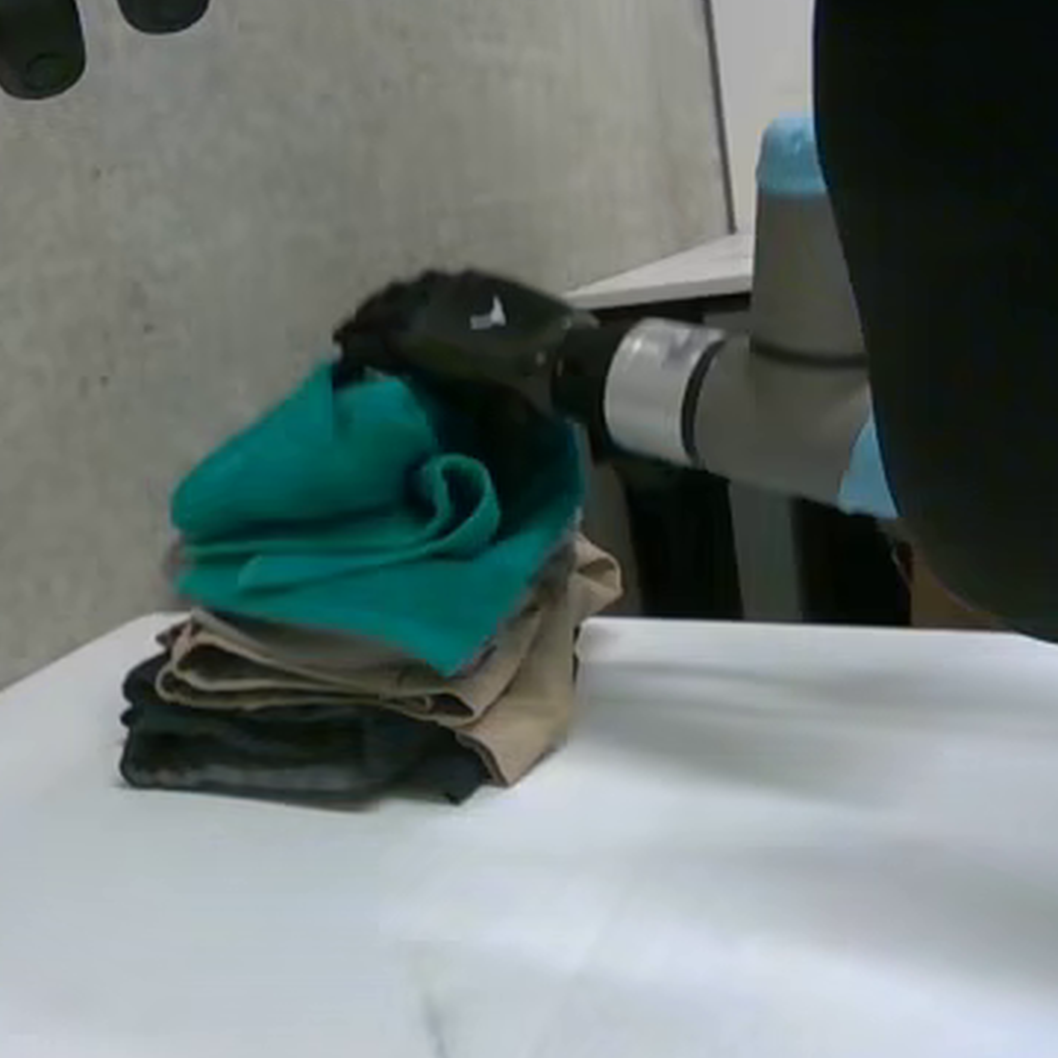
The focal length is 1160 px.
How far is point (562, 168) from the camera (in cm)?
188.9
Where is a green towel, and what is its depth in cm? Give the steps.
Pixel: (351, 512)
Edge pixels: (204, 464), (546, 560)
Size in pixels = √((546 − 204)² + (560 − 464)²) = 355 px
True size ≈ 19.4 cm
Depth = focal length × true size / size in pixels = 1160 × 19.4 / 355 = 63.4 cm
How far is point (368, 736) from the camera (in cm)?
59.1
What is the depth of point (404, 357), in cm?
59.3
